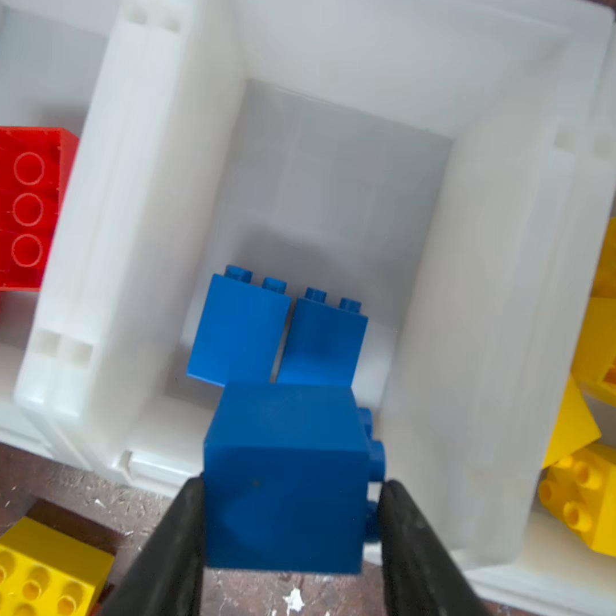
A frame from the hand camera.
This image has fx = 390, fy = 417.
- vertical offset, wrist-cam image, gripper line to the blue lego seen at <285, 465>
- 1.3 cm up.
